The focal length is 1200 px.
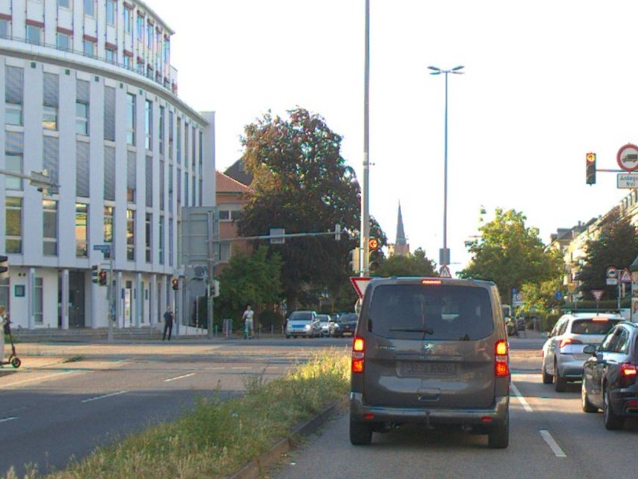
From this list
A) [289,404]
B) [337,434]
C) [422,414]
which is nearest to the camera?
[422,414]

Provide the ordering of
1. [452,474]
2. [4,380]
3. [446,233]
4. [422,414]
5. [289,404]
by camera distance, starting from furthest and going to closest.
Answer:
[446,233], [4,380], [289,404], [422,414], [452,474]

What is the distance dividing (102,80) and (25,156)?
308 inches

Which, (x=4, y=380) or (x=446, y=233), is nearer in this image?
(x=4, y=380)

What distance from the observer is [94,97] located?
254 feet

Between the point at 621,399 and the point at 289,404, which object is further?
the point at 289,404

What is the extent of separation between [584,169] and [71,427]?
63.9 ft

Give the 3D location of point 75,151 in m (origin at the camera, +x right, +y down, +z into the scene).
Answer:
(-14.79, -5.06, 76.04)

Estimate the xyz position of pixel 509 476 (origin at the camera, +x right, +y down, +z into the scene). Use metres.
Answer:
(1.84, 2.18, 11.41)

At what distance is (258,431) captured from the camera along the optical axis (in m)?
12.2

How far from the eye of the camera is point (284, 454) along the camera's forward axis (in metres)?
12.7

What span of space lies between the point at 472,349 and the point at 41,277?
64.9m

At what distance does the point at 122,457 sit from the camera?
35.3 ft

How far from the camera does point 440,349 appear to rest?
13226mm

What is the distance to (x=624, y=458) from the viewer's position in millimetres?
12892

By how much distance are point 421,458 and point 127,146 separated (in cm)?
6940

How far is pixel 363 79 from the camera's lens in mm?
32074

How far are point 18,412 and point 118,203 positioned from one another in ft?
197

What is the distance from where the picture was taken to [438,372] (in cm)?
1317

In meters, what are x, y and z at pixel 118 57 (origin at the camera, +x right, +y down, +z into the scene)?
(-13.17, -11.46, 82.61)

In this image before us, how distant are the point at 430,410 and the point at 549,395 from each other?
10.1 m

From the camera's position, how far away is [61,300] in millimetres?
75280

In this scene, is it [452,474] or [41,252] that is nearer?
[452,474]
